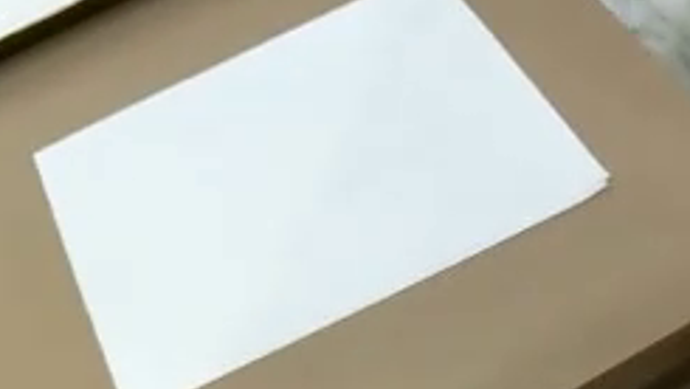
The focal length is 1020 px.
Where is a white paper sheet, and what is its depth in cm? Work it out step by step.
Pixel: (361, 153)
Endpoints: (80, 287), (522, 76)
Size in pixels = √((522 − 80)² + (287 − 76)²) = 490 px
Physical size ≈ 29.5 cm
Depth = focal length × physical size ÷ size in pixels = 1020 × 29.5 ÷ 490 = 61.4 cm
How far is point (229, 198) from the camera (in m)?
0.594
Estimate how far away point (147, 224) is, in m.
0.593
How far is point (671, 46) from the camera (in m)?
0.705
